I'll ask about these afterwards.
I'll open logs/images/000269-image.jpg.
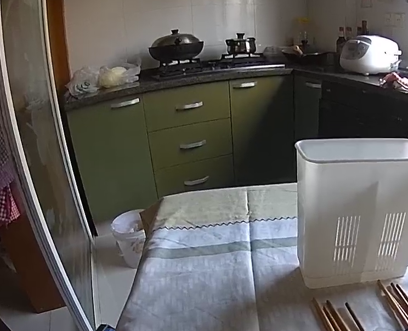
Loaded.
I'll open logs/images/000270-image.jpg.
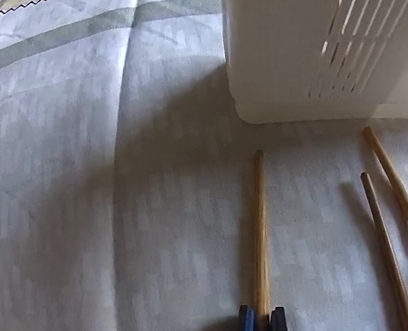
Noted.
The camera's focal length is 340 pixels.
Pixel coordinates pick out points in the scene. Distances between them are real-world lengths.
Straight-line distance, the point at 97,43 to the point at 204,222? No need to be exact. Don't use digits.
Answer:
Thirteen centimetres.
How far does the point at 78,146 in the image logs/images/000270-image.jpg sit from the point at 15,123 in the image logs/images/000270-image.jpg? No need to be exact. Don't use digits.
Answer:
Five centimetres.
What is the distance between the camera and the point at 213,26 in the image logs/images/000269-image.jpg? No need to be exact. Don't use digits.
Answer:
Two hundred twenty-two centimetres.
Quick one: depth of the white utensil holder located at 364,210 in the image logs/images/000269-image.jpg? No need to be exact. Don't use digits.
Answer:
Thirty centimetres.
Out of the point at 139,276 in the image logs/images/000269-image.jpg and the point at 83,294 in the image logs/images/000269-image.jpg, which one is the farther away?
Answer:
The point at 83,294 in the image logs/images/000269-image.jpg.
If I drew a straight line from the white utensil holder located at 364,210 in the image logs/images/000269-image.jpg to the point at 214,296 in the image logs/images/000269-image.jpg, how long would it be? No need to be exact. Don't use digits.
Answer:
Nineteen centimetres.
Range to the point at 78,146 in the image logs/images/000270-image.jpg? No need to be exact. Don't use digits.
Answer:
Sixteen centimetres.
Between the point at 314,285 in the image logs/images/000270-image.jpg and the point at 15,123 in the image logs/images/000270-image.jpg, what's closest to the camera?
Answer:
The point at 314,285 in the image logs/images/000270-image.jpg.
